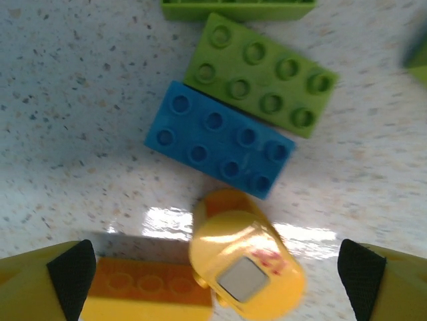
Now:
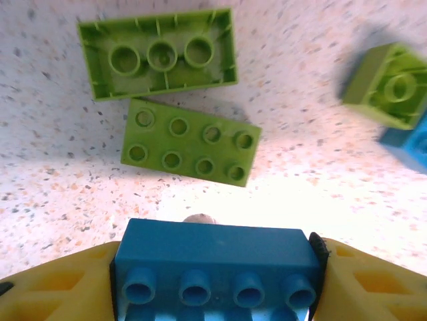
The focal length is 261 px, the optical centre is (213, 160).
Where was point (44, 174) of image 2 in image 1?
[73, 82]
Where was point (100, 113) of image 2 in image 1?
[149, 27]
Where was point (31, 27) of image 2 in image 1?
out of view
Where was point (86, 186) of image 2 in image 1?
[115, 105]
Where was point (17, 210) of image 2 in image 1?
[35, 117]
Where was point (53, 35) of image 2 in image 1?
out of view
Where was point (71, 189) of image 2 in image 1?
[98, 106]
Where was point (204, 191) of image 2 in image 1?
hidden
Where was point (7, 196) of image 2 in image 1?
[28, 98]
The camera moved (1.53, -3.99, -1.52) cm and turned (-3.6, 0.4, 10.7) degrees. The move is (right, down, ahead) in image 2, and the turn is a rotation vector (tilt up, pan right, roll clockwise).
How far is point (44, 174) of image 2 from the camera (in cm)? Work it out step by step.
Match in image 1: (73, 82)
Lens distortion: small
Corrected for the turn = (73, 82) rotated by (3.6, -0.4, -10.7) degrees = (54, 92)
Parallax in y = 92 - 174 = -82 px
Pixels from centre = 92 - 160 = -68 px
Depth = (focal length * move down - pixels from centre * move ahead) / parallax = (261 * (-3.99) - (-68) * (-1.52)) / (-82) = (-1041.39 - 103.36) / (-82) = -1144.75 / (-82) = 14.0 cm
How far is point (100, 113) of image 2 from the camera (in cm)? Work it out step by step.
Match in image 1: (149, 27)
Lens distortion: small
Corrected for the turn = (149, 27) rotated by (3.6, -0.4, -10.7) degrees = (119, 21)
Parallax in y = 21 - 113 = -92 px
Pixels from centre = 21 - 160 = -139 px
Depth = (focal length * move down - pixels from centre * move ahead) / parallax = (261 * (-3.99) - (-139) * (-1.52)) / (-92) = (-1041.39 - 211.28) / (-92) = -1252.67 / (-92) = 13.6 cm
